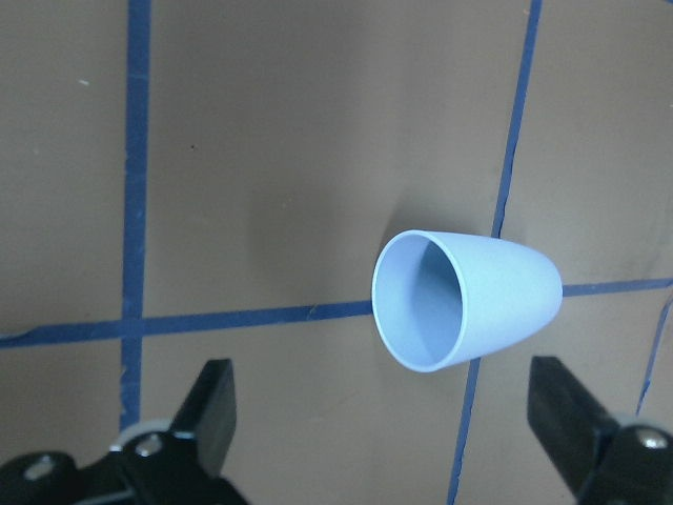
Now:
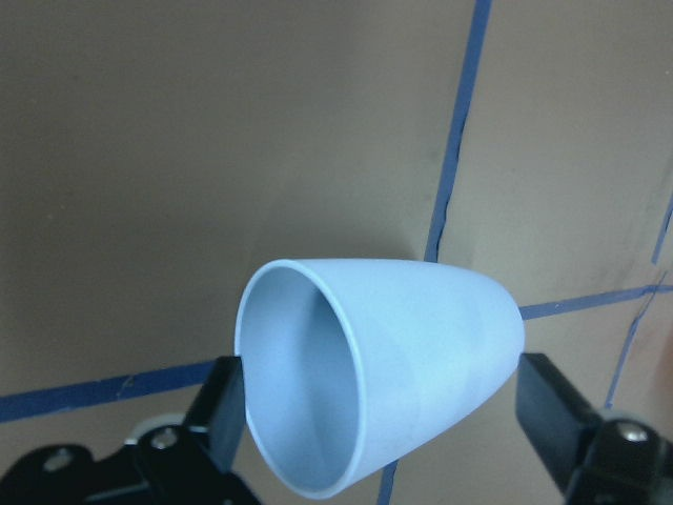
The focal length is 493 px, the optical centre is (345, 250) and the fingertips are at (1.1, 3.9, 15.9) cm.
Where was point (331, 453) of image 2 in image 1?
[433, 347]
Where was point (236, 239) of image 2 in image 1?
[374, 222]
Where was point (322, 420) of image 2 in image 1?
[426, 328]
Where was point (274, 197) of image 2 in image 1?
[397, 197]
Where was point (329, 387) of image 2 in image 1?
[433, 309]
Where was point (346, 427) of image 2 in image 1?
[446, 331]
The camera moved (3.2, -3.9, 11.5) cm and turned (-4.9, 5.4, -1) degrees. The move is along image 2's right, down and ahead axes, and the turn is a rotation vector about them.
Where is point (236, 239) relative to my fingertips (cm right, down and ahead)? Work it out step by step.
Same point in image 1: (374, 222)
Lens distortion: small
With the camera's turn undone = (374, 222) rotated by (4.9, -5.4, 1) degrees = (328, 180)
Parallax in x = 328 - 236 = 92 px
Pixels from centre = 328 - 345 = -17 px
Depth = (focal length * move right - pixels from centre * move ahead) / parallax = (493 * 3.2 - (-17) * 11.5) / 92 = (1577.6 - (-195.5)) / 92 = 1773.1 / 92 = 19.3 cm
Right of the camera = (x - centre x) * depth / focal length = (236 - 345) * 19.3 / 493 = -4.3 cm
Down from the camera = (y - centre y) * depth / focal length = (239 - 250) * 19.3 / 493 = -0.4 cm
Offset = (right, down, depth) - fingertips = (-4.3, -0.4, 19.3) - (1.1, 3.9, 15.9) = (-5.4, -4.3, 3.4) cm
Between the fingers? no
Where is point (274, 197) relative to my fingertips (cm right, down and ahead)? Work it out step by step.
Same point in image 1: (397, 197)
Lens distortion: small
With the camera's turn undone = (397, 197) rotated by (4.9, -5.4, 1) degrees = (352, 155)
Parallax in x = 352 - 274 = 78 px
Pixels from centre = 352 - 345 = 7 px
Depth = (focal length * move right - pixels from centre * move ahead) / parallax = (493 * 3.2 - 7 * 11.5) / 78 = (1577.6 - 80.5) / 78 = 1497.1 / 78 = 19.2 cm
Right of the camera = (x - centre x) * depth / focal length = (274 - 345) * 19.2 / 493 = -2.8 cm
Down from the camera = (y - centre y) * depth / focal length = (197 - 250) * 19.2 / 493 = -2.1 cm
Offset = (right, down, depth) - fingertips = (-2.8, -2.1, 19.2) - (1.1, 3.9, 15.9) = (-3.9, -6.0, 3.3) cm
Between the fingers? no
